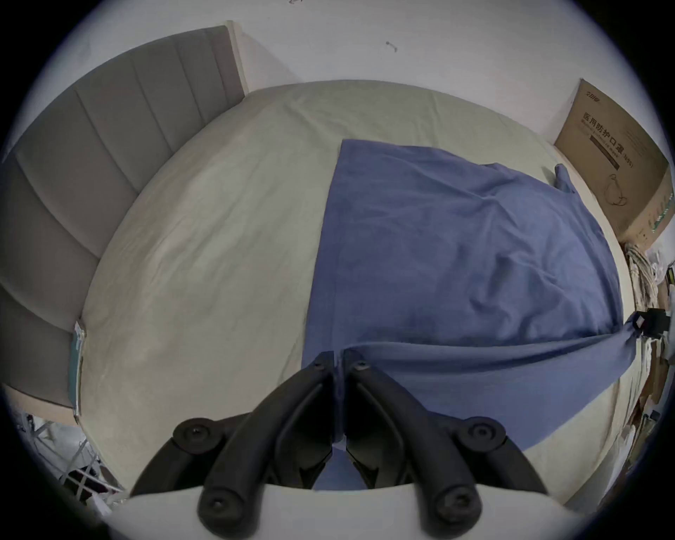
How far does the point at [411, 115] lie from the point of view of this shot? About 32.1 cm.
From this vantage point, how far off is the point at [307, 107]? About 35.4 cm.
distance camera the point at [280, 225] About 18.6 cm.
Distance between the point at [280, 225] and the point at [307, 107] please About 37.0 cm.
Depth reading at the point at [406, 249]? About 16.7 cm.
